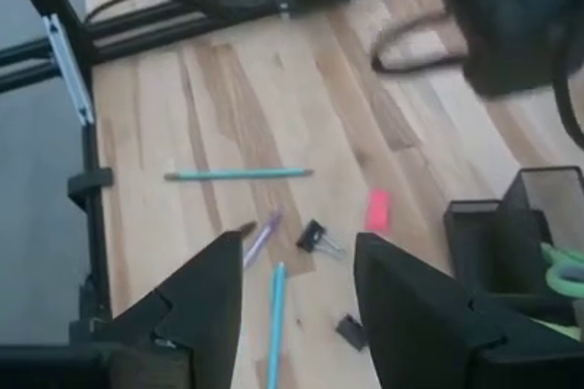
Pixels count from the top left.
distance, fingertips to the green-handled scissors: 34.8 centimetres
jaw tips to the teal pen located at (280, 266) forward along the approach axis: 35.7 centimetres
